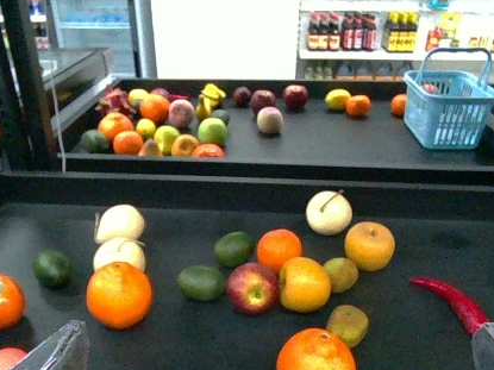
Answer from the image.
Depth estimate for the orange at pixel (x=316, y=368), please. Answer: 56.2 cm.
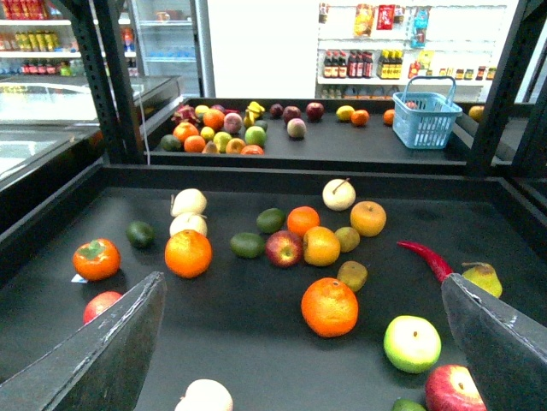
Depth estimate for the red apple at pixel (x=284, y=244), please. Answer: 72.2 cm.
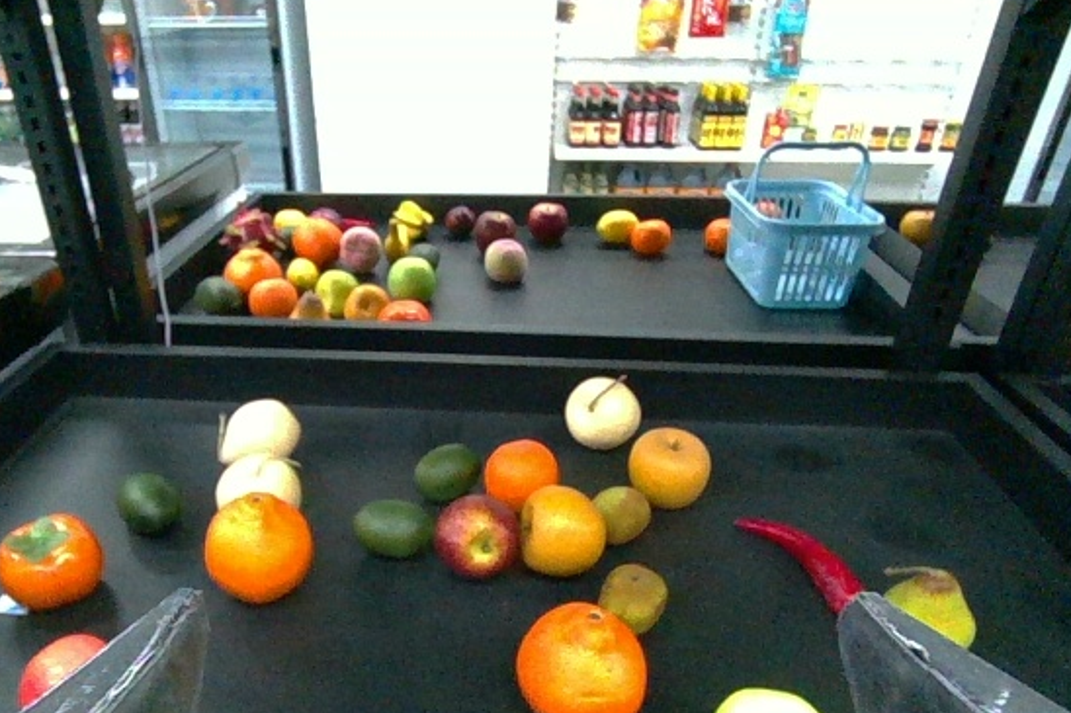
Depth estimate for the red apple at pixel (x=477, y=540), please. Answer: 71.9 cm.
